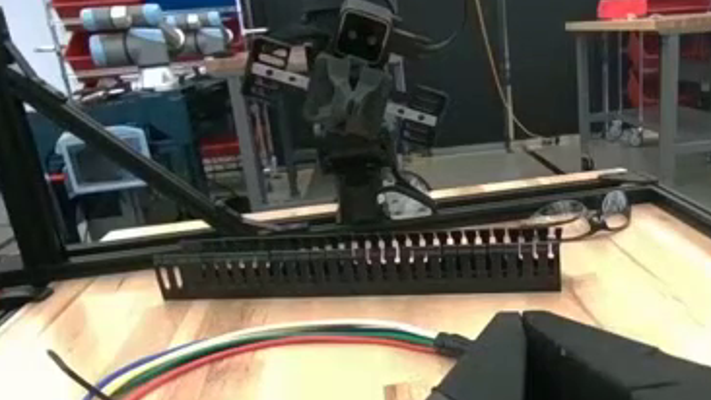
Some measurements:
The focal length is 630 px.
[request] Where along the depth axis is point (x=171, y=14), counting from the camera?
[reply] about 3.3 m
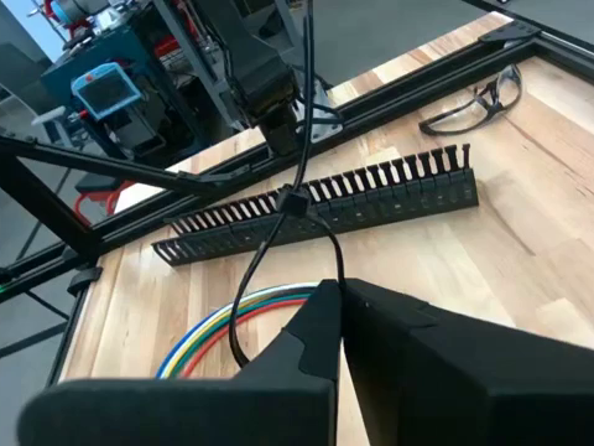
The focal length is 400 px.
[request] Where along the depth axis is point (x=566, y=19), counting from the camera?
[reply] about 2.1 m
